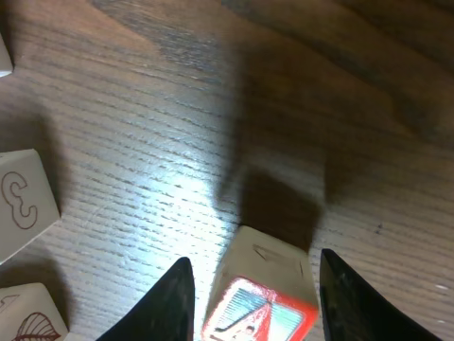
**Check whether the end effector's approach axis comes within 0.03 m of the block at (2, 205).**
no

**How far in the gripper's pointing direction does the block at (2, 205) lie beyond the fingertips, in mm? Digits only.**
9

